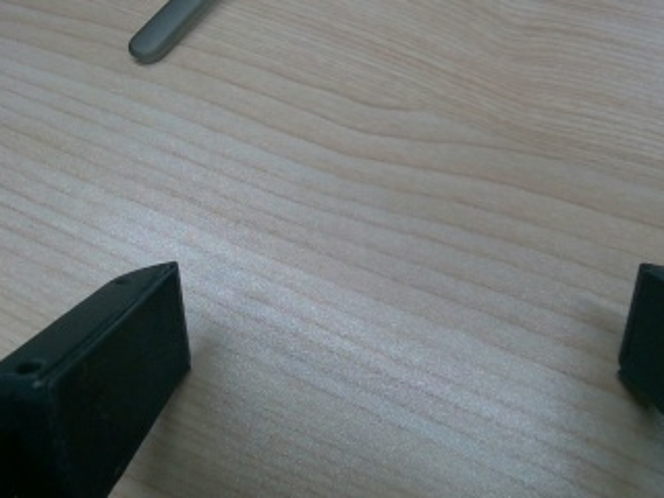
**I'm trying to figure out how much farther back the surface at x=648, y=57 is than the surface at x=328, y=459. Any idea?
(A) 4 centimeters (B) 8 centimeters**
(A) 4 centimeters

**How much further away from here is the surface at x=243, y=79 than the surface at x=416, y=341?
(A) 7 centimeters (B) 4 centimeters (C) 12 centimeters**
(B) 4 centimeters

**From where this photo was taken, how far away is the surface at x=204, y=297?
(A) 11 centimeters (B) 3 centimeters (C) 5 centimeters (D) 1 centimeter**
(A) 11 centimeters

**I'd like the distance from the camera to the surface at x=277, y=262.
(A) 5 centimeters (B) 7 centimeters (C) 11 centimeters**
(C) 11 centimeters

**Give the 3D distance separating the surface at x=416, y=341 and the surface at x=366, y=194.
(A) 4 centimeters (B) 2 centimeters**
(A) 4 centimeters

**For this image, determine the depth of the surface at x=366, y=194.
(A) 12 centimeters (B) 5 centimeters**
(A) 12 centimeters

